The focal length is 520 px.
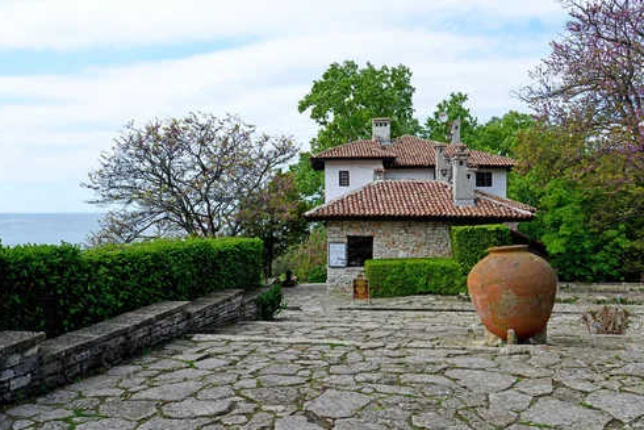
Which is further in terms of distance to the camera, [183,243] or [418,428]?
[183,243]

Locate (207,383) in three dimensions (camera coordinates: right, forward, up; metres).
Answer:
(-1.01, 4.60, -1.48)

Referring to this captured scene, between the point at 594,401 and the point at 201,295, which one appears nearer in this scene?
the point at 594,401

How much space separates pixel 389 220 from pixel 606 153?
792cm

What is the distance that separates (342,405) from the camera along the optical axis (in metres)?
3.98

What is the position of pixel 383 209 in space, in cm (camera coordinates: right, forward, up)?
(210, 1791, 18)

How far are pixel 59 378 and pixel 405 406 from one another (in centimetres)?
298

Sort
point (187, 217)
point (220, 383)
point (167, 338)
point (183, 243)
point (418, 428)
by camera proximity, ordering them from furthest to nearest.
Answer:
point (187, 217), point (183, 243), point (167, 338), point (220, 383), point (418, 428)

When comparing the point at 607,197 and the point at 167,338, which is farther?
the point at 607,197

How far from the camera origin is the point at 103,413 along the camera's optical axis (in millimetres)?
3855

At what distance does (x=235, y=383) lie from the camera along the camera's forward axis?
15.1 ft

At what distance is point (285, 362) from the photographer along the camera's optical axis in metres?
5.33

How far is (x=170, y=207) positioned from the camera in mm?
20794

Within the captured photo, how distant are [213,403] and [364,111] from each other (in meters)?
31.8

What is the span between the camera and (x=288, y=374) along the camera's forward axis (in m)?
4.88

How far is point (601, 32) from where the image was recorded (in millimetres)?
18098

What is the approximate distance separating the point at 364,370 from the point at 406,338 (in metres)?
2.14

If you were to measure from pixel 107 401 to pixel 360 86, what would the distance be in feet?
108

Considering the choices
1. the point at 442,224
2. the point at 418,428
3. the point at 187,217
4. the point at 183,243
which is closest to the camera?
the point at 418,428

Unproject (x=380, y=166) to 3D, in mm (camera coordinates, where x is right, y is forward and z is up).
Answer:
(2888, 25684, 2405)

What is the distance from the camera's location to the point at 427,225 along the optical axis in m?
17.9

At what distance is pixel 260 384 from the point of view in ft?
14.9

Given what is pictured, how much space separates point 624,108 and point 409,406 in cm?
1839
